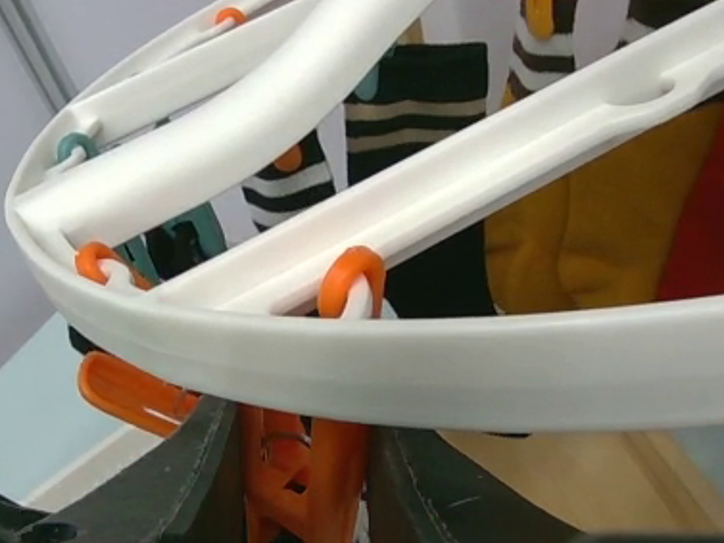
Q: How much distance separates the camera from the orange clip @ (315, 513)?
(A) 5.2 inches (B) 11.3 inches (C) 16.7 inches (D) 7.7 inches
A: A
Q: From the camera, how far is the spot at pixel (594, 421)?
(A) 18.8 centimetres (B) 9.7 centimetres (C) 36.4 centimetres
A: B
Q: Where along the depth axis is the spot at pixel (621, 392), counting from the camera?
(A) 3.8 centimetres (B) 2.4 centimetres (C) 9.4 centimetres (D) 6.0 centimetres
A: C
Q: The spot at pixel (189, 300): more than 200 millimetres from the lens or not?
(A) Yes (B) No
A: B
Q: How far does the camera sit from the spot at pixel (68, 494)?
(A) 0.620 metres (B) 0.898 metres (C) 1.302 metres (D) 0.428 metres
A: A
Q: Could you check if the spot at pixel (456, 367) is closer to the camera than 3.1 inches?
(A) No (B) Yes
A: A
